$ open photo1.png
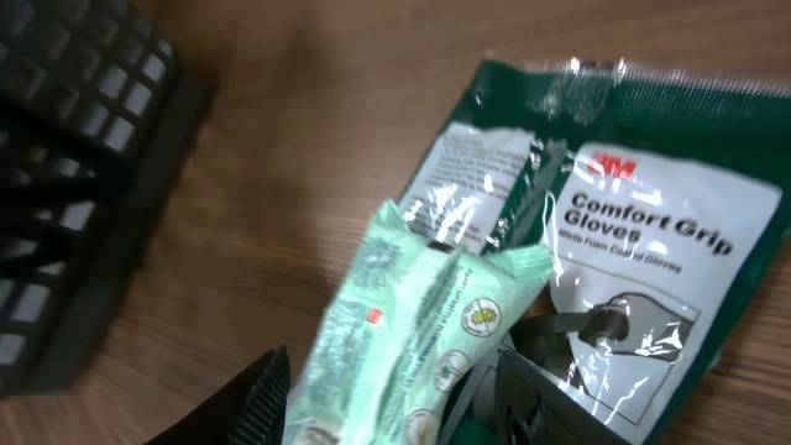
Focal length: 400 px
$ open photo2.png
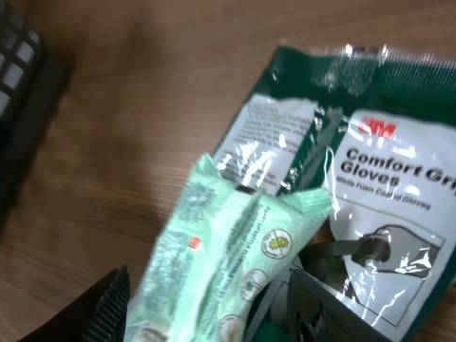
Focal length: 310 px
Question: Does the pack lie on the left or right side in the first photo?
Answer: Right

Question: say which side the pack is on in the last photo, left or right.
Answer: Right

